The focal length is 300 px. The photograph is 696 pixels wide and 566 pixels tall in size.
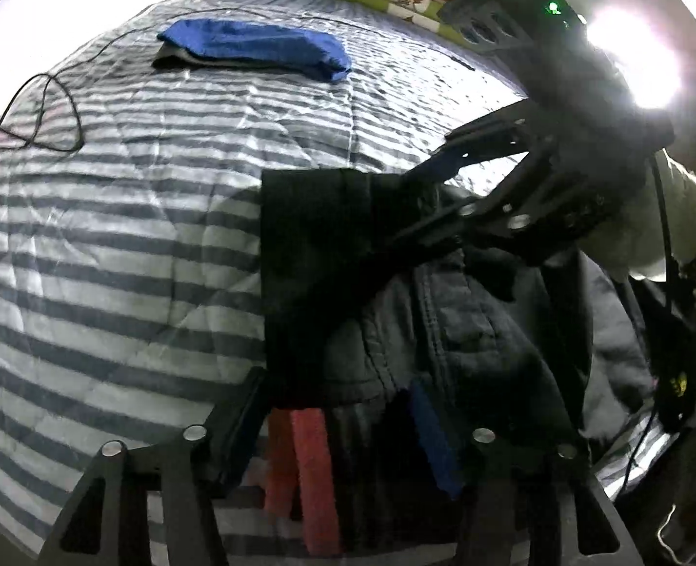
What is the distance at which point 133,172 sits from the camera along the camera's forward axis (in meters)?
0.157

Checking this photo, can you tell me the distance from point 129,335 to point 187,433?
78mm

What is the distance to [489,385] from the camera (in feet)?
0.457

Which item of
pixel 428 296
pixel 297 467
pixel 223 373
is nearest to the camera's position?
pixel 297 467

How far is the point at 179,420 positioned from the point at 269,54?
344 millimetres

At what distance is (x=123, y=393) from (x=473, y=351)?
0.568ft

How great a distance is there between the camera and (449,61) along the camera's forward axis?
21.65 inches

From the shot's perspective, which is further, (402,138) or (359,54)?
(359,54)

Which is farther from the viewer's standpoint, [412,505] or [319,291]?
[319,291]

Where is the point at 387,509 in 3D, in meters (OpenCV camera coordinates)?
(0.018, 0.096, 0.102)

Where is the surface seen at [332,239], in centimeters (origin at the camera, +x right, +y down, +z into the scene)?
(-0.8, -2.3, 16.0)

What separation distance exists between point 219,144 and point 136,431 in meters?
0.188

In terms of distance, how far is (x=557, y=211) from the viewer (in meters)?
0.088

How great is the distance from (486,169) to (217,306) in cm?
29.1

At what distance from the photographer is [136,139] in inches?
6.71

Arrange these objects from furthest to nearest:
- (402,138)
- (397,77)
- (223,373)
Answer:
(397,77) → (402,138) → (223,373)

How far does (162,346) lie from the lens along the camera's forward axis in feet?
0.390

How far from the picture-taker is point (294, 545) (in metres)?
0.093

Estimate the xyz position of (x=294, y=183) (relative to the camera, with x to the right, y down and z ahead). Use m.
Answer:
(-0.031, -0.059, 0.171)

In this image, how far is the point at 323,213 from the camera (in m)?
0.166

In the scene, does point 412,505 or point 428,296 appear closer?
point 412,505

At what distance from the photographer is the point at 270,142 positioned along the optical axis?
0.203 metres

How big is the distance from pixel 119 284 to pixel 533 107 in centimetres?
24.3
